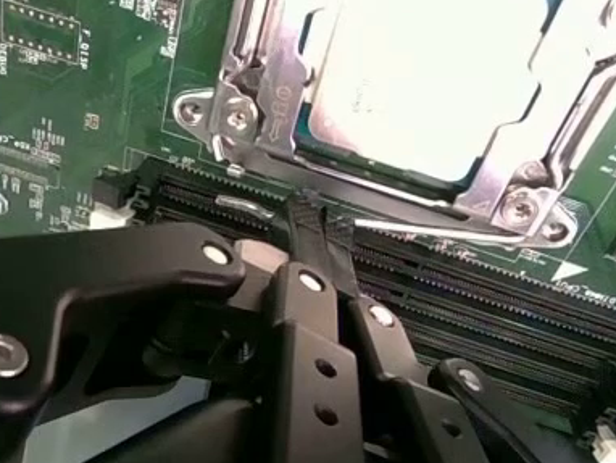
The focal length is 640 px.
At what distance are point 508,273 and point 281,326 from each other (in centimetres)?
9.1

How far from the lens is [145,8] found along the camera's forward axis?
0.485ft

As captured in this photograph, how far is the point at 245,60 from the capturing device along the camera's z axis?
14.5 cm

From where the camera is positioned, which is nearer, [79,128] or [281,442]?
[281,442]

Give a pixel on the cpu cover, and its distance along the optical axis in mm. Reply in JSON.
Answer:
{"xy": [255, 49], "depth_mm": 143}

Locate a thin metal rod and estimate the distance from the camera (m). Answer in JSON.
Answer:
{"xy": [453, 234], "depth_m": 0.164}

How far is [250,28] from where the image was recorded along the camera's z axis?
0.141 meters

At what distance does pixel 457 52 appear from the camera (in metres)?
0.136

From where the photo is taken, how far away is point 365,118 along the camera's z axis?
0.478 ft

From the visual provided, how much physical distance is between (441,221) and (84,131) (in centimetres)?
9.5

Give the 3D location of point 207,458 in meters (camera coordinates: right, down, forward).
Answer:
(-0.012, 0.028, 0.075)

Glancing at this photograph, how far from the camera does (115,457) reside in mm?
69

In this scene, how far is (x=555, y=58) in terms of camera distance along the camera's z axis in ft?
0.446

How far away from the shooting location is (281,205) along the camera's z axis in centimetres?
15.6

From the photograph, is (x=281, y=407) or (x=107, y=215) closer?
(x=281, y=407)

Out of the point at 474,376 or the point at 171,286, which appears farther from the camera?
the point at 474,376

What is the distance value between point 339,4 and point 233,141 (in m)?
0.041

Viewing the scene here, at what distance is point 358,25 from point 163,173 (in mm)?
61

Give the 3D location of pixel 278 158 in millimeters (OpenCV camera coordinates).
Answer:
(-7, -18, 158)
